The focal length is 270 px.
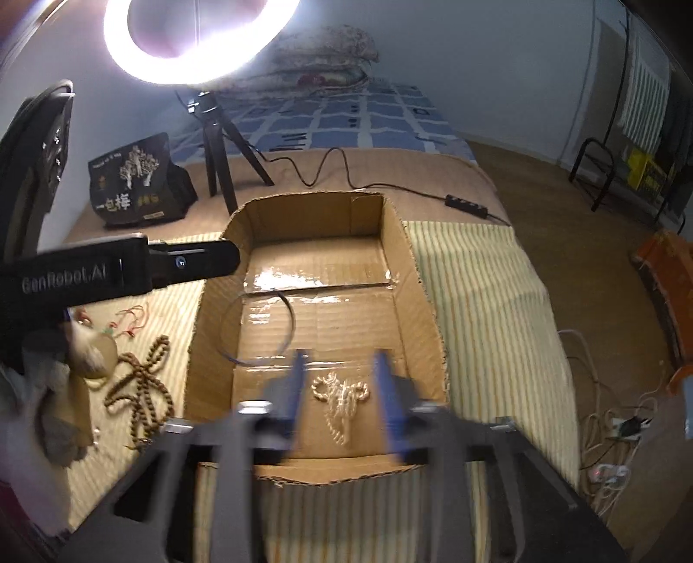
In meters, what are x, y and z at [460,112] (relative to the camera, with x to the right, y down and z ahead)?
(0.725, -1.065, 1.246)

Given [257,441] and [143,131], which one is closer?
[257,441]

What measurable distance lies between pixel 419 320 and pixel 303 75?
1074mm

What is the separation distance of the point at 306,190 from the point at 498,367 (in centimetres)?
36.6

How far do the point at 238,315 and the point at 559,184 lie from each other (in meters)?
1.795

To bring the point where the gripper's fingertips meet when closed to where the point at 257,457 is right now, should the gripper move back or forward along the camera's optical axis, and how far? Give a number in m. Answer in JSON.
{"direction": "back", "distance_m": 0.063}

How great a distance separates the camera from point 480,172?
45.2 cm

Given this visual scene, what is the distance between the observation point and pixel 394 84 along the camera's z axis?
3.593ft

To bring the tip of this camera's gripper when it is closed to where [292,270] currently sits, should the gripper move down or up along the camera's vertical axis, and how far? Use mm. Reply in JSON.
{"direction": "up", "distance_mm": 56}

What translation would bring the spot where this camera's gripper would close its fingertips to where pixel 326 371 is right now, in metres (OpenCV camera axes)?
(-0.014, 0.036, 0.094)

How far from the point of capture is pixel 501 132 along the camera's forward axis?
4.176 feet

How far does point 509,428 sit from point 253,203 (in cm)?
29.6

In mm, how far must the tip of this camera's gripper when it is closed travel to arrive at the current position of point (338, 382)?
97

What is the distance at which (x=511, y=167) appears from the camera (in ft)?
3.864

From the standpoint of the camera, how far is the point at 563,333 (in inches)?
22.97

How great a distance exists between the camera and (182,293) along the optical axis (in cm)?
28.5

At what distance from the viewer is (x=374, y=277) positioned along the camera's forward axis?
281 mm

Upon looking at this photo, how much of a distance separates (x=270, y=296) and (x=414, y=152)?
43.1cm

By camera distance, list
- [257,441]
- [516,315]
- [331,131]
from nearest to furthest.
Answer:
[257,441] < [516,315] < [331,131]

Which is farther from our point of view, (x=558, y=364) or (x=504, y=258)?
(x=504, y=258)

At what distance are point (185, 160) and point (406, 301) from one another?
2.259 feet

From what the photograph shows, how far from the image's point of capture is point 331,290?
27.4 centimetres

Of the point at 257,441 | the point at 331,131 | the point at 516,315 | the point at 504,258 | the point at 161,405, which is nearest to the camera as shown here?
the point at 257,441

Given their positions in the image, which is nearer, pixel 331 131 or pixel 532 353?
pixel 532 353

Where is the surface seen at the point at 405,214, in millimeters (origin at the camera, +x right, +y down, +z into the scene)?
(92, -104, 360)

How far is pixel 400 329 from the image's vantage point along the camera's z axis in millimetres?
244

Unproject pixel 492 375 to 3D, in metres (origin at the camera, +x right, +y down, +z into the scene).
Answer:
(0.144, 0.083, 0.214)
